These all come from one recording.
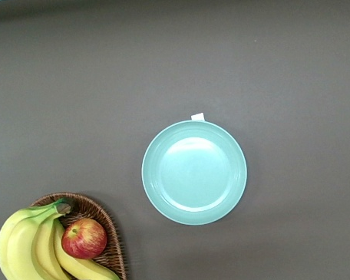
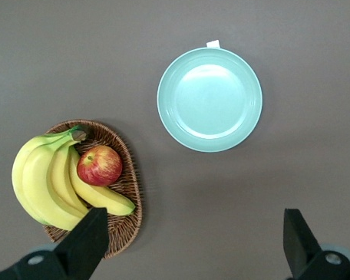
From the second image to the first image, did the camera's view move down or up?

up

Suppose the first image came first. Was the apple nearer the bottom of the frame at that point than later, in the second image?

yes

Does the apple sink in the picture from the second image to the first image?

yes

